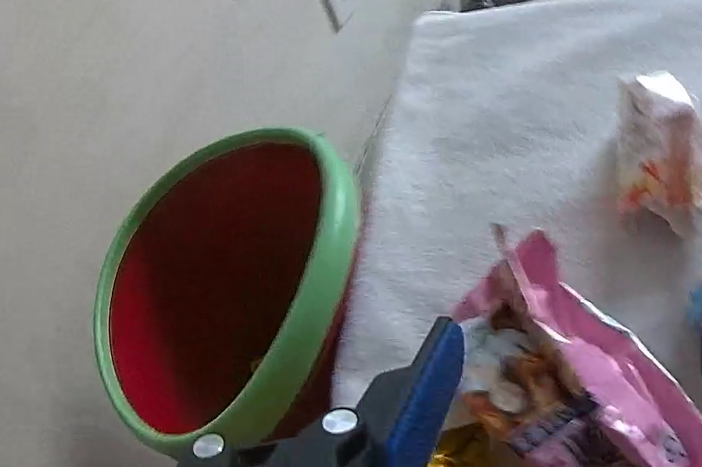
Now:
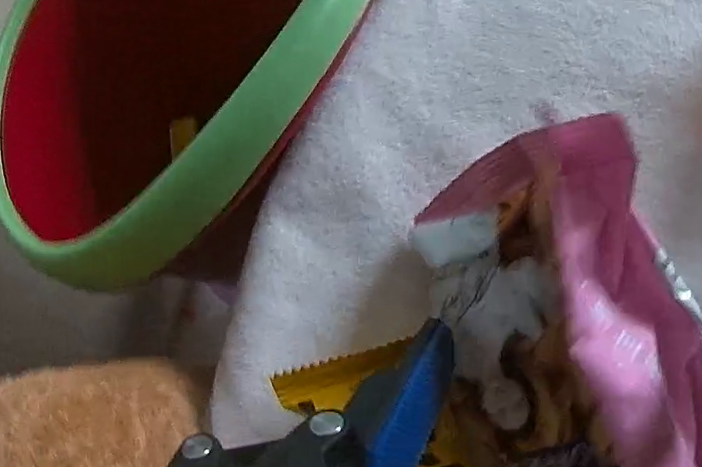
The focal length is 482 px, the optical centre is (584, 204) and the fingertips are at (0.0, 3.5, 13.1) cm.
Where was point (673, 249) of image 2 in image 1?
[607, 307]
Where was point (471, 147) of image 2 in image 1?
[457, 295]
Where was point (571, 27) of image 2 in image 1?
[496, 193]
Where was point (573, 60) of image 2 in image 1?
[506, 215]
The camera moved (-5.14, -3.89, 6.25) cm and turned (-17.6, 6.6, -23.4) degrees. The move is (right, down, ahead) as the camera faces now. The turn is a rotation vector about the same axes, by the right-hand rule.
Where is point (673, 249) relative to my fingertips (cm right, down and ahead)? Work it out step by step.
Match in image 1: (607, 307)
Lens distortion: small
Without the rotation = (607, 307) rotated by (17.6, -6.6, 23.4) degrees = (540, 151)
Parallax in x = 540 - 673 = -133 px
Pixels from centre = 540 - 584 = -44 px
Depth = (focal length * move right - pixels from centre * move ahead) / parallax = (482 * (-5.14) - (-44) * 6.25) / (-133) = (-2477.48 - (-275)) / (-133) = -2202.48 / (-133) = 16.6 cm
Right of the camera = (x - centre x) * depth / focal length = (673 - 584) * 16.6 / 482 = 3.1 cm
Down from the camera = (y - centre y) * depth / focal length = (249 - 204) * 16.6 / 482 = 1.5 cm
From the fingertips = (right, down, depth) - fingertips = (3.1, 1.5, 16.6) - (0.0, 3.5, 13.1) = (3.1, -2.0, 3.5) cm
Is that point where the fingertips would close? no
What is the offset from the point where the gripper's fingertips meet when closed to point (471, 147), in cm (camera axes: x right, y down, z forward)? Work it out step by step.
Match in image 1: (457, 295)
Lens distortion: too large to triangulate
Estimated depth ~ 16.4 cm
Right of the camera = (x - centre x) * depth / focal length = (471 - 584) * 16.4 / 482 = -3.8 cm
Down from the camera = (y - centre y) * depth / focal length = (147 - 204) * 16.4 / 482 = -1.9 cm
From the fingertips = (right, down, depth) - fingertips = (-3.8, -1.9, 16.4) - (0.0, 3.5, 13.1) = (-3.8, -5.4, 3.3) cm
Is that point where the fingertips would close? no
